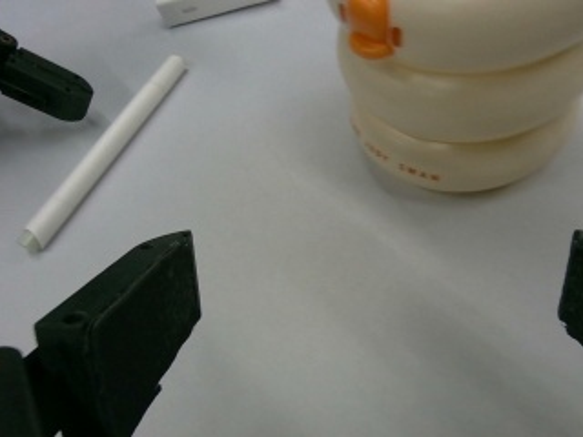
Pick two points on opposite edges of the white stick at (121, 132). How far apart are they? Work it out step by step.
Physical span ~ 14.4 cm
Endpoints: (27, 246), (182, 60)
Span in the image = sqrt((182 - 27)**2 + (246 - 60)**2) = 242 px
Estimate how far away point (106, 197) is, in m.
0.215
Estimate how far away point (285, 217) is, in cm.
18.8
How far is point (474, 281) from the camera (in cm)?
15.8
